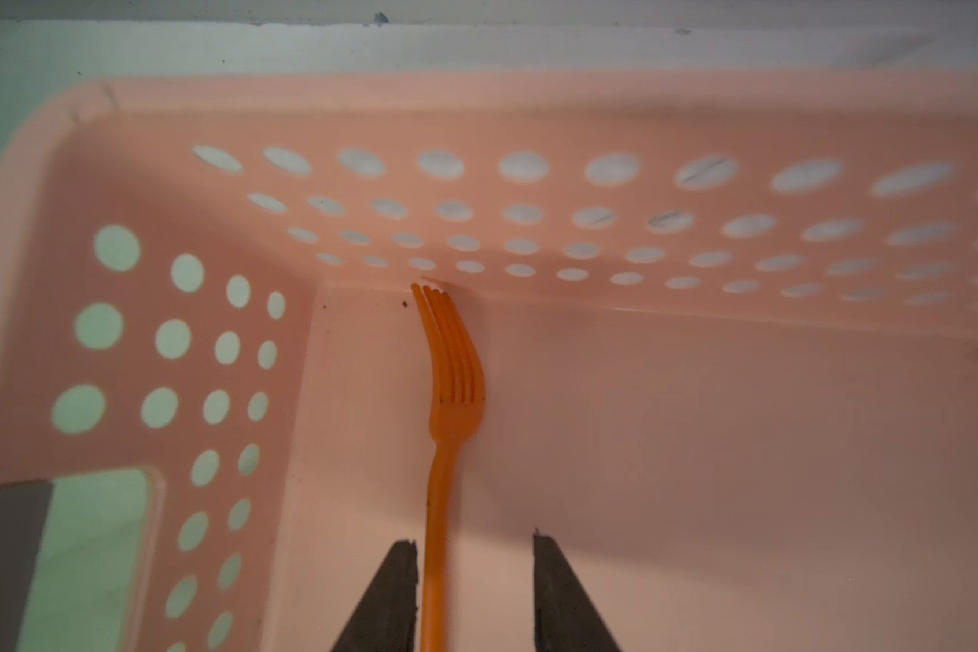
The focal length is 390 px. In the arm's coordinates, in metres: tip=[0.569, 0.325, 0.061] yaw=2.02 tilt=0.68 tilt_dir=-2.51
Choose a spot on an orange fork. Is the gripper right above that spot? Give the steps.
Orange fork: at (458, 372)
Spot straight below the gripper: (477, 530)
Offset right in the picture ≈ -0.005 m
Offset up in the picture ≈ 0.045 m
Picture right, in the arm's axes = (cos(yaw), sin(yaw)) = (cos(2.02), sin(2.02)) = (-0.434, 0.901)
Picture up, in the arm's axes = (-sin(yaw), cos(yaw)) = (-0.901, -0.434)
Move = offset right × picture right + offset up × picture up = -0.005 × (-0.434, 0.901) + 0.045 × (-0.901, -0.434) = (-0.038, -0.024) m
New position = tip + move = (0.569, 0.325) + (-0.038, -0.024) = (0.531, 0.301) m
Distance to move = √((-0.038)² + (-0.024)²) = 0.045 m
Lined up (within 0.02 m)? 0.045 ≥ 0.02, so no
